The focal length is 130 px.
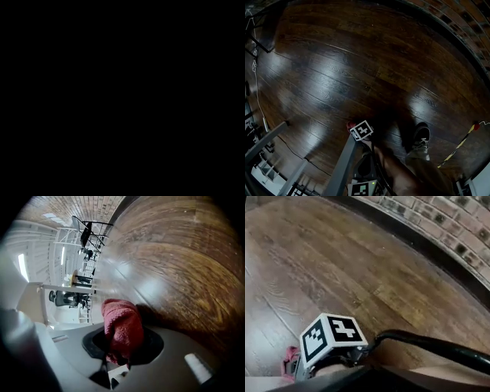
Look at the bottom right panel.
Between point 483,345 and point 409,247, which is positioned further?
point 409,247

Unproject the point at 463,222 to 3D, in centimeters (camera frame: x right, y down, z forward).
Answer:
(40.2, -31.1, 44.2)

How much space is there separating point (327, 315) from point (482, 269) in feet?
2.244

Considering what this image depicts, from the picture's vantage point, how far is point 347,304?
422mm

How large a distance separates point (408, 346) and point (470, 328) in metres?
0.336

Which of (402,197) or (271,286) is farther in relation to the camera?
(402,197)

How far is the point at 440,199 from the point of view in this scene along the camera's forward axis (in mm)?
443

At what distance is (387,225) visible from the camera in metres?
0.681

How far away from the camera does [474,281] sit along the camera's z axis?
540 mm

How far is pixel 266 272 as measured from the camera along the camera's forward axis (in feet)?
1.353

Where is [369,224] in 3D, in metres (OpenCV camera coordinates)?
(0.011, -0.397, 0.699)

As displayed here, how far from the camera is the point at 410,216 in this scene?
579 mm

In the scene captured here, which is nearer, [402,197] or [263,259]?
[263,259]

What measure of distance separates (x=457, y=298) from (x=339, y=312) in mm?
533

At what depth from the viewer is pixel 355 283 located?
471 millimetres

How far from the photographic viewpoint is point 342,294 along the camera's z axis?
1.435 ft

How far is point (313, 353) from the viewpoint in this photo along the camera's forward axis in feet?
0.528

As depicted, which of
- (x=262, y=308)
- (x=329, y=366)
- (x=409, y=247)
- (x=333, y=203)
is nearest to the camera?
(x=329, y=366)

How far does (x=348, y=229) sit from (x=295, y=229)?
0.270m

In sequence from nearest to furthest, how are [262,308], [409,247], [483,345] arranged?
[262,308] → [483,345] → [409,247]

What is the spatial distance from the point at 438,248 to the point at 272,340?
2.515 feet

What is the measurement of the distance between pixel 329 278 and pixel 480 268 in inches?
26.49

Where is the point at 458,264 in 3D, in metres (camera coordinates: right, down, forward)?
(0.447, -0.154, 0.554)
